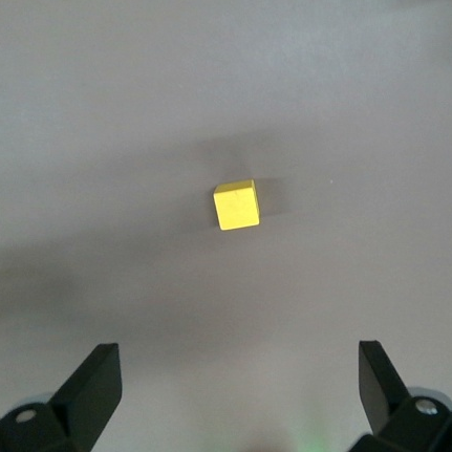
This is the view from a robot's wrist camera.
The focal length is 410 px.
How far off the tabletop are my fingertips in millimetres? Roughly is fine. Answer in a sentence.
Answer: The fingertips are 391 millimeters off the tabletop.
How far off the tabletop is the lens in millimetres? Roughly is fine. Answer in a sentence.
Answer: The camera is 532 millimeters above the tabletop.
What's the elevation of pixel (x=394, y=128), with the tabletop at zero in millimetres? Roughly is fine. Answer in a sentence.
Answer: Pixel (x=394, y=128) is 0 millimeters above the tabletop.
